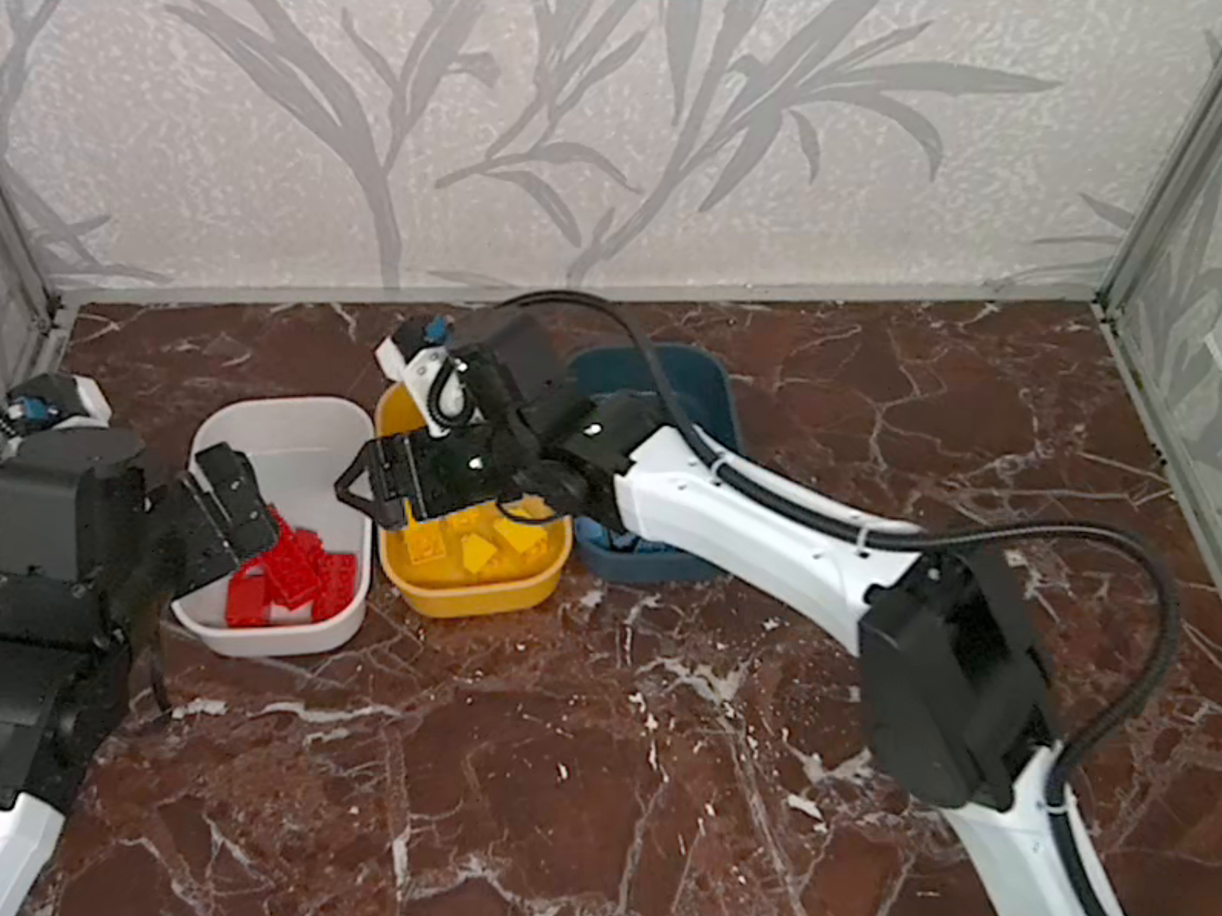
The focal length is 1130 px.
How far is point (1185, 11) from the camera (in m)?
1.02
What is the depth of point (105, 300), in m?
1.24
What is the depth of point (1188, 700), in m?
0.94
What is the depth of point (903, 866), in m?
0.85
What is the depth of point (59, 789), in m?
0.48
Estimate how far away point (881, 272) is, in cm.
126.5
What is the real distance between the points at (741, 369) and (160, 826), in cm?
68.6
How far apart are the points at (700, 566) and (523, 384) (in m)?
0.16
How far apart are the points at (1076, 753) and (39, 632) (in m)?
0.51
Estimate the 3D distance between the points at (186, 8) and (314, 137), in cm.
16.8
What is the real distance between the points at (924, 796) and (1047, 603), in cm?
48.1
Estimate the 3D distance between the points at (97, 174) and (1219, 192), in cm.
111.5
